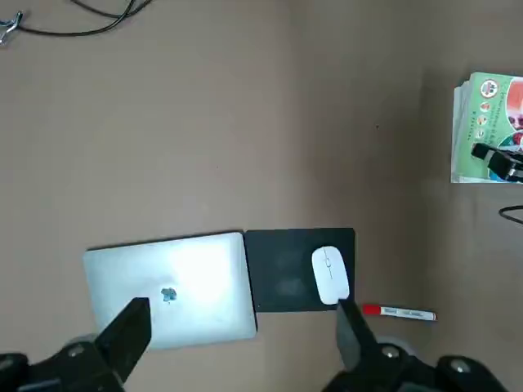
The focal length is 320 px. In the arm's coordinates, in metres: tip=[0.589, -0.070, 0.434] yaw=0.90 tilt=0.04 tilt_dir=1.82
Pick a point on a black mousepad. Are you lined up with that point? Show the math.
Black mousepad: at (279, 253)
Spot straight below the gripper: (257, 205)
Gap right in the picture ≈ 0.040 m
Gap up in the picture ≈ -0.092 m
Picture right, in the arm's axes = (cos(yaw), sin(yaw)) = (cos(0.90), sin(0.90)) = (0.622, 0.783)
Picture up, in the arm's axes = (-sin(yaw), cos(yaw)) = (-0.783, 0.622)
Move = gap right × picture right + gap up × picture up = 0.040 × (0.622, 0.783) + (-0.092) × (-0.783, 0.622) = (0.097, -0.026) m
Target = tip + move = (0.589, -0.070) + (0.097, -0.026) = (0.686, -0.096) m
Distance to move = √(0.097² + (-0.026)²) = 0.100 m
Lined up (within 0.02 m)? 0.100 ≥ 0.02, so no
